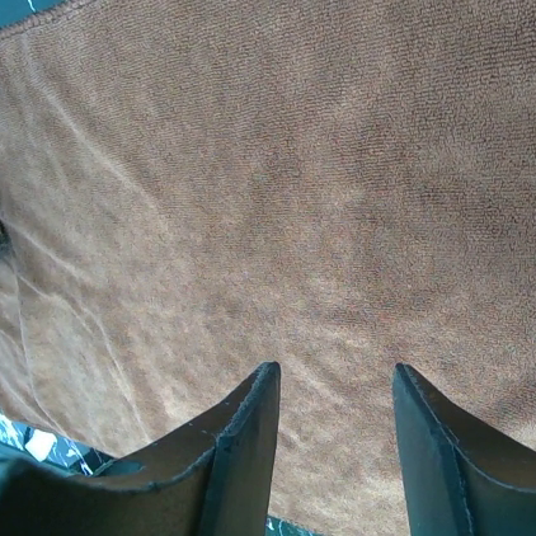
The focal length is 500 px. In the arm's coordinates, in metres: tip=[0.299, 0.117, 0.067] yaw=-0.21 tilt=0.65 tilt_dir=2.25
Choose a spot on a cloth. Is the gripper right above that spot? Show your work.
Cloth: at (480, 193)
Going straight down, the gripper lands at: (410, 302)
Error right in the image ≈ 0.022 m
Error up in the image ≈ 0.046 m
Image right, in the arm's axes = (cos(yaw), sin(yaw)) = (cos(-0.21), sin(-0.21)) = (0.978, -0.208)
Image up, in the arm's axes = (-sin(yaw), cos(yaw)) = (0.208, 0.978)
Move = error right × image right + error up × image up = 0.022 × (0.978, -0.208) + 0.046 × (0.208, 0.978) = (0.031, 0.040) m
Target = tip + move = (0.299, 0.117) + (0.031, 0.040) = (0.330, 0.157) m
Length of the move = √(0.031² + 0.040²) = 0.051 m
Lined up (within 0.02 m)? 0.051 ≥ 0.02, so no
